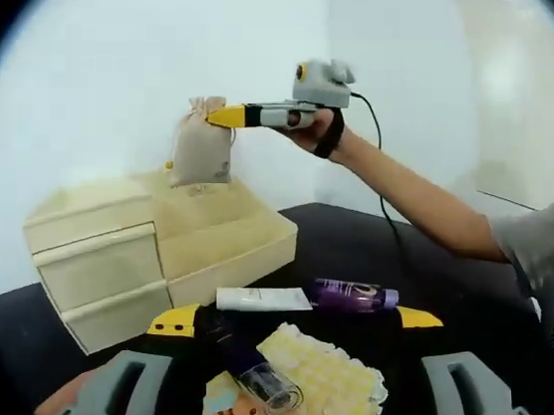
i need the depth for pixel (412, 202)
approx. 26.9 cm

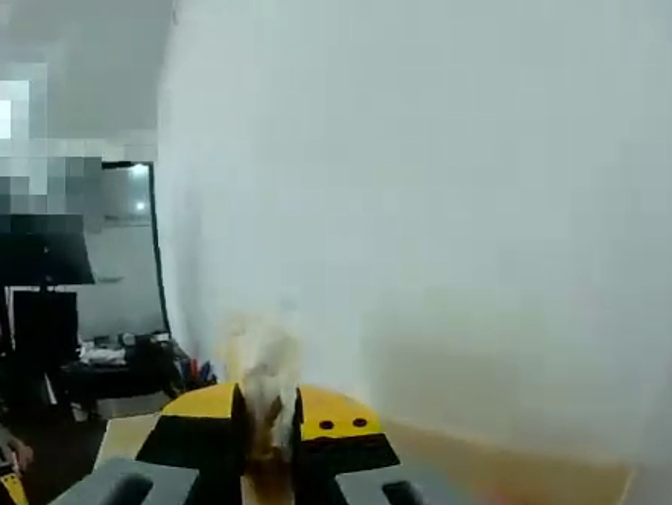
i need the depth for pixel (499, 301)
approx. 15.3 cm

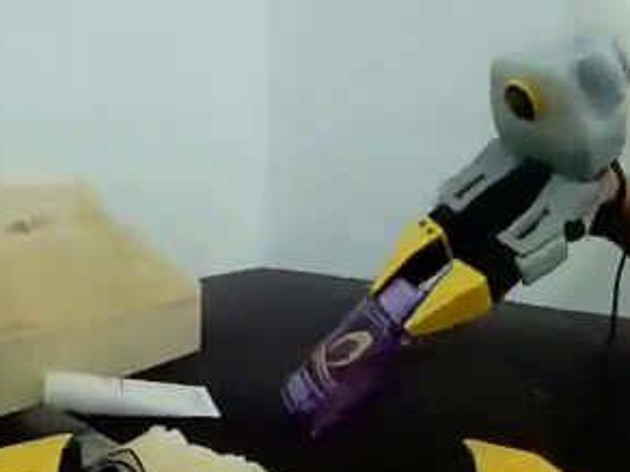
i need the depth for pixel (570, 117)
approx. 20.3 cm

